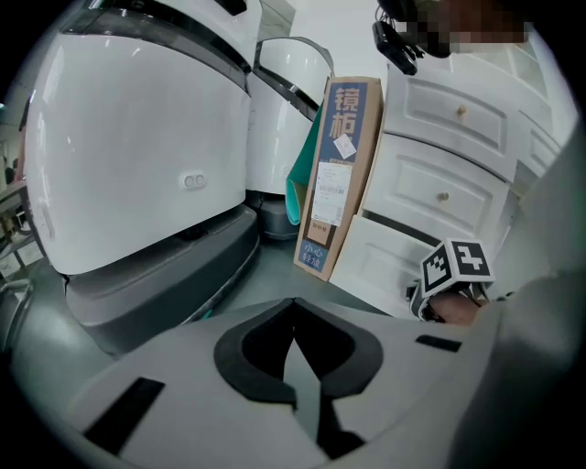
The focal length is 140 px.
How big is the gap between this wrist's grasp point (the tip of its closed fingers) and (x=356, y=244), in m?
0.28

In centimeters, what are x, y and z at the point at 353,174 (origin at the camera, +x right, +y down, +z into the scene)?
(16.8, -16.2, 34.1)

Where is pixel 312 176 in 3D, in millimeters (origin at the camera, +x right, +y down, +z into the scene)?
(65, -179, 409)

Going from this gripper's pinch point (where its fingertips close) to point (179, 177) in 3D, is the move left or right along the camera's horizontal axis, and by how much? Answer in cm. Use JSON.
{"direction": "left", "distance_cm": 20.4}

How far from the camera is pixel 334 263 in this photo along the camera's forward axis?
0.47 m

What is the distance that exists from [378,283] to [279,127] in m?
0.62

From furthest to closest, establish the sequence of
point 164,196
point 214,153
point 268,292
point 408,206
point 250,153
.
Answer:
1. point 250,153
2. point 268,292
3. point 408,206
4. point 214,153
5. point 164,196

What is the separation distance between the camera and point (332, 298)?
45.0 centimetres

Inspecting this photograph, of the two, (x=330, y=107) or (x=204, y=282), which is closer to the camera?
(x=204, y=282)

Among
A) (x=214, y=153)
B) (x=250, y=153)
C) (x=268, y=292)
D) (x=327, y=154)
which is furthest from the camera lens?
(x=250, y=153)

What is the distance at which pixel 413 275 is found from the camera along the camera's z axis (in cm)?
25.3

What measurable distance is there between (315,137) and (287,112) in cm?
18.7

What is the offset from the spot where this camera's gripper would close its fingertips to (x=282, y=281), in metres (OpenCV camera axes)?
(-0.043, 0.125, 0.388)

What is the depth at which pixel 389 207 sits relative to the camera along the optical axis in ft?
1.07

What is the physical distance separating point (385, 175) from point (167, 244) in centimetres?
53.8

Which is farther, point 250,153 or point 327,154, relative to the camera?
point 250,153

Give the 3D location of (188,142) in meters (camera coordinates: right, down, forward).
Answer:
(-0.183, -0.162, 0.184)

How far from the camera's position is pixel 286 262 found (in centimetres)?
58.7

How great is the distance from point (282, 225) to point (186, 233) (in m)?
0.38

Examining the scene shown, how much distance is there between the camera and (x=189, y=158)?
0.20 metres

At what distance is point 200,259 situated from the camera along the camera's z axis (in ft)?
0.84

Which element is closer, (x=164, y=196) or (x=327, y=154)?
(x=164, y=196)

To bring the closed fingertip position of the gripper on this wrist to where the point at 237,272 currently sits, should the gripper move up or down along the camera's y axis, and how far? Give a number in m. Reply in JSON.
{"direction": "down", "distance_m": 0.062}

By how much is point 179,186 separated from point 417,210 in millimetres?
530

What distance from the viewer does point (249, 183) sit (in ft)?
1.87

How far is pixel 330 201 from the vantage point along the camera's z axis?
405 millimetres

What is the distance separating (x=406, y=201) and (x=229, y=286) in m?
0.53
